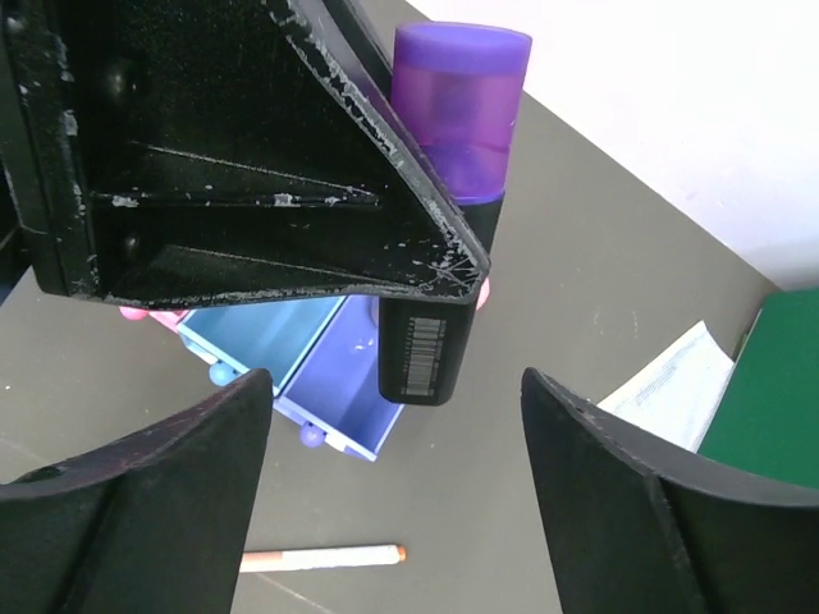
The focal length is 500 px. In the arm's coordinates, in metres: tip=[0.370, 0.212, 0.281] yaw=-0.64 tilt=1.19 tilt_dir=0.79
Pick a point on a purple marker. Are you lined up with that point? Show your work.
Purple marker: at (458, 73)
Spot straight below the gripper: (396, 379)
Error right in the image: about -0.012 m (measured in the arm's xy plane; from this camera angle, the point appears right of the landing spot)
Error up in the image: about 0.045 m
Image right, in the arm's axes = (cos(yaw), sin(yaw)) = (cos(-0.64), sin(-0.64)) = (0.802, -0.597)
Image up, in the arm's axes = (-sin(yaw), cos(yaw)) = (0.597, 0.802)
Move = error right * image right + error up * image up = -0.012 * (0.802, -0.597) + 0.045 * (0.597, 0.802) = (0.017, 0.043) m
Target = tip + move = (0.370, 0.212) + (0.017, 0.043) = (0.387, 0.255) m
Length of the move = sqrt(0.017^2 + 0.043^2) = 0.046 m
Lined up (within 0.02 m)? 0.046 >= 0.02, so no
